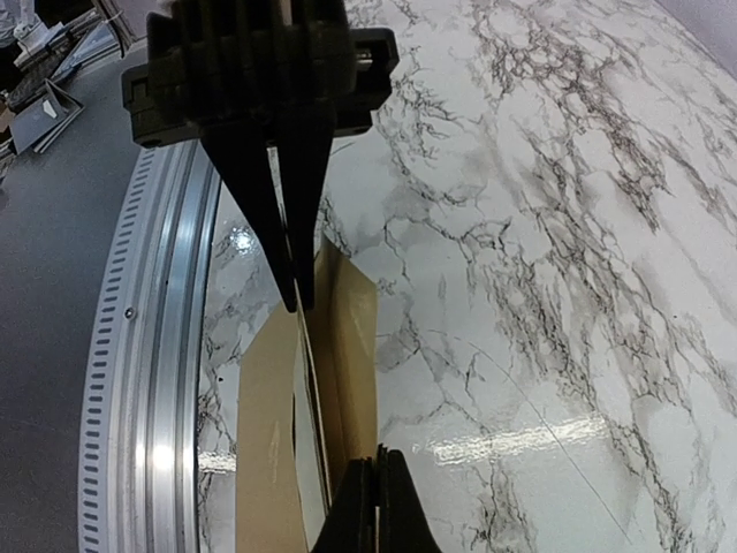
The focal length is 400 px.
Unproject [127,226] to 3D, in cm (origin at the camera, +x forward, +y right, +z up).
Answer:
(37.1, -24.6, 5.1)

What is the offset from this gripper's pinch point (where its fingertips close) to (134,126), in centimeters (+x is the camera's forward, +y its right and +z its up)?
(2.0, -7.7, 10.2)

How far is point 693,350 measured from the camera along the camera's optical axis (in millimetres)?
224

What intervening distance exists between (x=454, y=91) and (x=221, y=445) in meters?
0.39

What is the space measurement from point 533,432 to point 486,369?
54 millimetres

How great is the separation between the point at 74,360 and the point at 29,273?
171mm

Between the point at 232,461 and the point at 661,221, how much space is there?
395 millimetres

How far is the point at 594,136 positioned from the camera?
0.33 m

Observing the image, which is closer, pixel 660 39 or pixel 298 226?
pixel 298 226

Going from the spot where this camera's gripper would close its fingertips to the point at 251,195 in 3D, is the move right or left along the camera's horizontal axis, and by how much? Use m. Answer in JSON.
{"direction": "left", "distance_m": 0.038}

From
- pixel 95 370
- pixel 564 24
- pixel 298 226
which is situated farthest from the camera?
pixel 564 24

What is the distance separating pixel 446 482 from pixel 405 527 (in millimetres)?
184

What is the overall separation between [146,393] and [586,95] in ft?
1.70

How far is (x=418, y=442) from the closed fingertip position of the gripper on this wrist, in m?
0.16

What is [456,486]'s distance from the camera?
0.22 m

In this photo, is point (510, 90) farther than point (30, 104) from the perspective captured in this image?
No

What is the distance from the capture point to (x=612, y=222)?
28.3 centimetres

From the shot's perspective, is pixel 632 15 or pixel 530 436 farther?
pixel 632 15

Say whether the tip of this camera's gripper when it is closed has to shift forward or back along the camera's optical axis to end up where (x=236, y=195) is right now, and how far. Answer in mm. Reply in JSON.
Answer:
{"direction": "forward", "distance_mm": 36}

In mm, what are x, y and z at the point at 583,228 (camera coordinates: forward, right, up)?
(285, 181, 37)

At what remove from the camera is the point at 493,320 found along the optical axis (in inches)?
10.44

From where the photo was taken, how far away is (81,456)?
26.4 centimetres

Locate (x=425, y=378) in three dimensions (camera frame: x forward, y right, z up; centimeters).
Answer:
(25.5, 4.4, -6.9)

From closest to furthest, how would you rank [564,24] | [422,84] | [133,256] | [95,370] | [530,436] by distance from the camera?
[530,436] < [95,370] < [133,256] < [422,84] < [564,24]

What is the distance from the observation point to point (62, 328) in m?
0.33

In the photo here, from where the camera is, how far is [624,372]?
0.23 metres

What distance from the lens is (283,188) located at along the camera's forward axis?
0.13 m
